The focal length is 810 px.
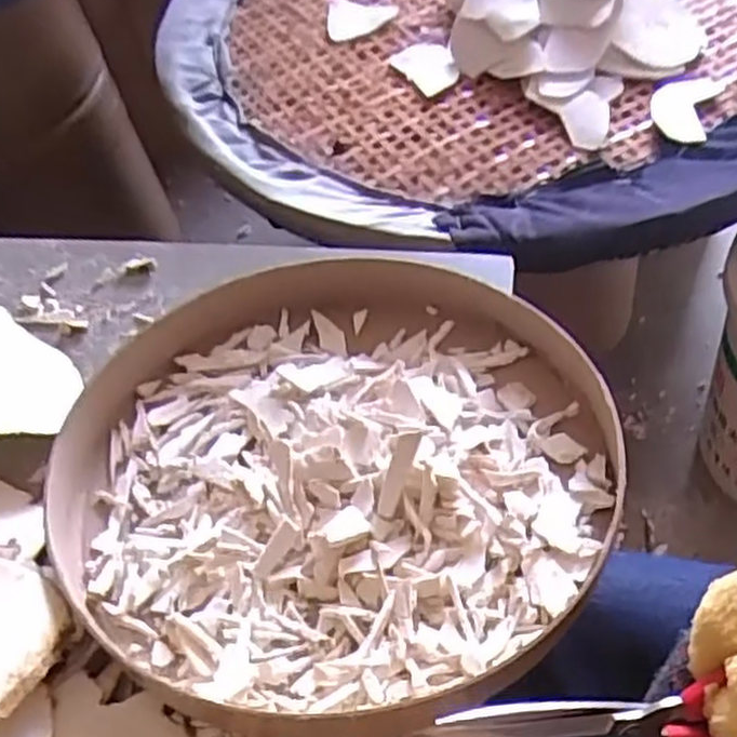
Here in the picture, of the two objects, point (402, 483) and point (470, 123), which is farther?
point (470, 123)

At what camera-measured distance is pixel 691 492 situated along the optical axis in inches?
39.37

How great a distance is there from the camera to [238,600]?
42.2cm

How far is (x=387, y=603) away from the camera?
1.315 ft

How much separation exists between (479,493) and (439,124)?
0.614 m

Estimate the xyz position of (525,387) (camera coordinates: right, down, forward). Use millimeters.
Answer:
(99, 12, 505)

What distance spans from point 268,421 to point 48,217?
0.840 m

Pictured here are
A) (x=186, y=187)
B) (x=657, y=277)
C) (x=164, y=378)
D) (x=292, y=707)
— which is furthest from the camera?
(x=186, y=187)

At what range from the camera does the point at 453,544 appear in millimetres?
423

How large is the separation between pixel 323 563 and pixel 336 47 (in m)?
0.810

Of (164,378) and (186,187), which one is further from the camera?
(186,187)

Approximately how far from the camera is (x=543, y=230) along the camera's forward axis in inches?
32.47

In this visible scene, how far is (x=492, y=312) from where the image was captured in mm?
532

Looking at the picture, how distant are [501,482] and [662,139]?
23.13 inches

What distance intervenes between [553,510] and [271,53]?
83.8 centimetres

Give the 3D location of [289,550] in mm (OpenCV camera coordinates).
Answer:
(-42, 99, 439)

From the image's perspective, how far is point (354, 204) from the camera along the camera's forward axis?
0.913 metres

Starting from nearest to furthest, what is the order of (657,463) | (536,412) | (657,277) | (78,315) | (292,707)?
1. (292,707)
2. (536,412)
3. (78,315)
4. (657,463)
5. (657,277)

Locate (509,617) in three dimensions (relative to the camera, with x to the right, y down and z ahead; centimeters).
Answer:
(7.1, 12.6, 39.3)

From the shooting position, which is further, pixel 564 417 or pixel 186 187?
pixel 186 187

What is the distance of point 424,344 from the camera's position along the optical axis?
1.770ft

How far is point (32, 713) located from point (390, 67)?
84.8 cm

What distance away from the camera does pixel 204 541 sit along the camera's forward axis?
0.446 m
